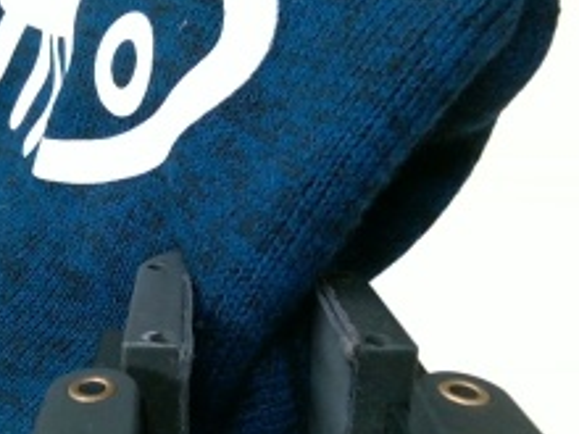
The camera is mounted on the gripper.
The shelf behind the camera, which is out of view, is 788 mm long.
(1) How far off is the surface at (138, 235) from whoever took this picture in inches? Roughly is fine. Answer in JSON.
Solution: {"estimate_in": 4}
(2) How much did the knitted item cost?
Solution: The price of the knitted item cannot be determined from the photo.
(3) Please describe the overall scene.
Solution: A dark blue knitted textile with a white printed design fills much of the view against a plain white background. Two dark gripper jaws extend from the bottom edge toward the fabric, with a brass-coloured ring visible on the part beside each one.
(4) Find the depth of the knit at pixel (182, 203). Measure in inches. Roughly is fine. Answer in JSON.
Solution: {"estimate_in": 4}
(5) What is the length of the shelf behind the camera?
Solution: The shelf behind the camera is 788 mm long.
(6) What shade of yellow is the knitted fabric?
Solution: It is blue, not yellow.
